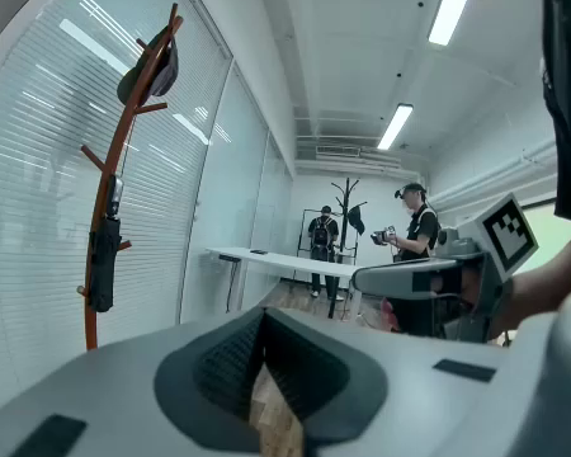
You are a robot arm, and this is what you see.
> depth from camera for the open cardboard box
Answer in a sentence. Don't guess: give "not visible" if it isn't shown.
not visible
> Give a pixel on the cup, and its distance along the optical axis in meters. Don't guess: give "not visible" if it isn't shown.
not visible
> Point to the umbrella. Don't guess: give "not visible" if it isn't shown.
column 103, row 262
